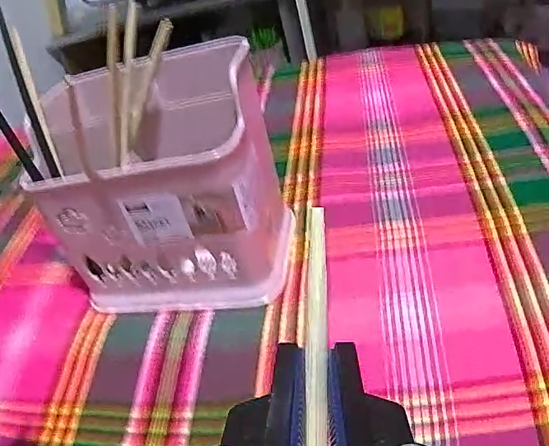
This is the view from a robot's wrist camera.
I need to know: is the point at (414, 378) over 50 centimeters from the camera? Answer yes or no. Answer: No
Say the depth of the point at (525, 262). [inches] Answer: 11.3 inches
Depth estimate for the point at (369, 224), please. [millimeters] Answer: 351 millimeters
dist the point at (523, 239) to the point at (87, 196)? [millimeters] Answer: 273 millimeters
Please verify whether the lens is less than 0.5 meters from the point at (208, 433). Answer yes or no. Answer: Yes
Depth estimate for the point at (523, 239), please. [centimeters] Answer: 30.1 centimeters
